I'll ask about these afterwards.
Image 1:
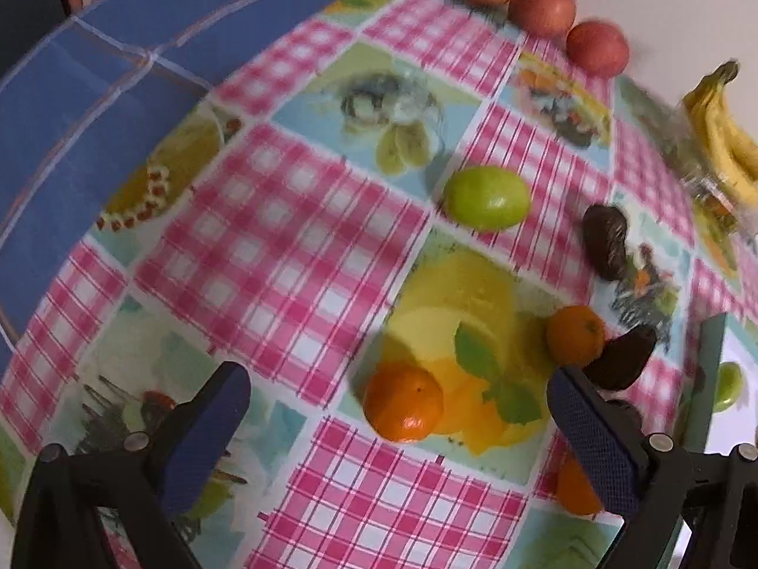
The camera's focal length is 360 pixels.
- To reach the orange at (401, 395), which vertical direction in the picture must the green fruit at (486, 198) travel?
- down
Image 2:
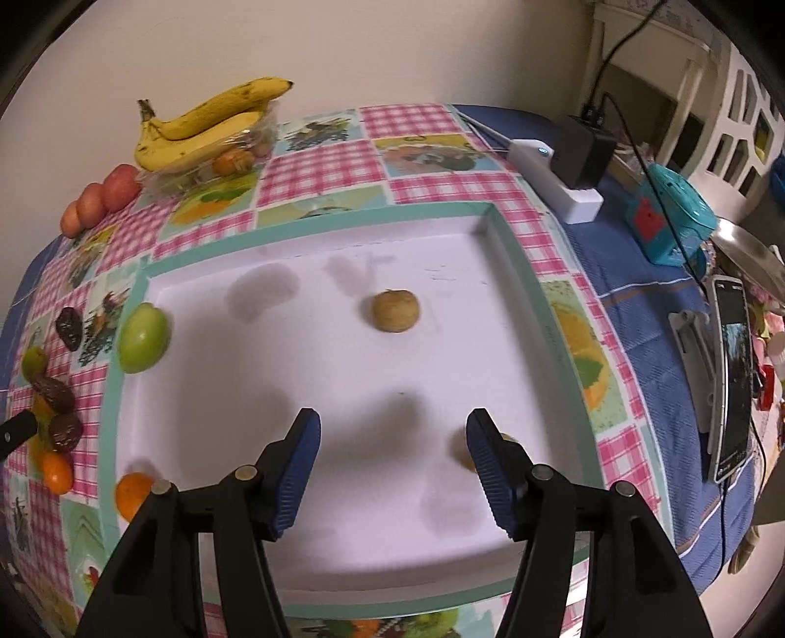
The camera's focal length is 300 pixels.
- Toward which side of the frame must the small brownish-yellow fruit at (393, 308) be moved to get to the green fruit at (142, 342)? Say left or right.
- left
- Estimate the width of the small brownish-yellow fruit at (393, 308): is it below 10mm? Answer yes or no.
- no
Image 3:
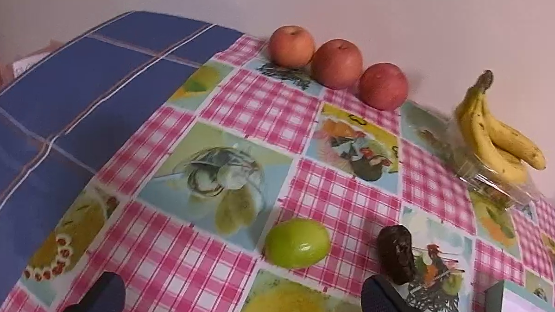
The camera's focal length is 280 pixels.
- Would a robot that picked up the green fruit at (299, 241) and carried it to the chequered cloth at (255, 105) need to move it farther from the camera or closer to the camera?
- farther
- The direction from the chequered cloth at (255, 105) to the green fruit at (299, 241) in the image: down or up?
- down
